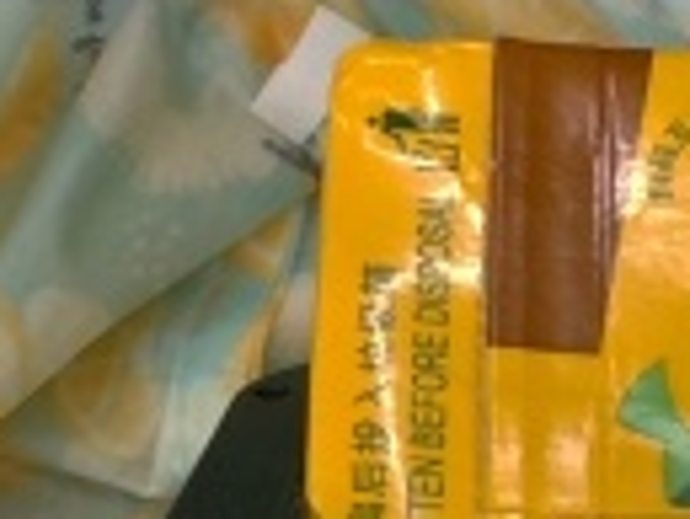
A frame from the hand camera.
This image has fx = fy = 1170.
Which is the far one, the spot at pixel x=72, y=2 or the spot at pixel x=494, y=168? -> the spot at pixel x=72, y=2
Find which of the spot at pixel x=296, y=168 and the spot at pixel x=264, y=510 lies farther from the camera. -> the spot at pixel x=296, y=168
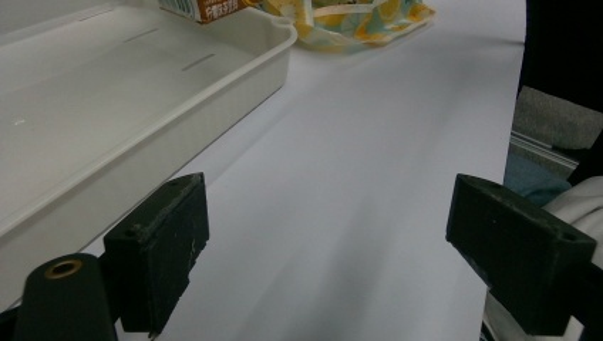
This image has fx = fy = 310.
Which is the far one, the spot at pixel x=295, y=183 or the spot at pixel x=461, y=222? -> the spot at pixel x=295, y=183
Find which of the spot at pixel x=414, y=249 and the spot at pixel x=151, y=303 lies farther from the camera. -> the spot at pixel x=414, y=249
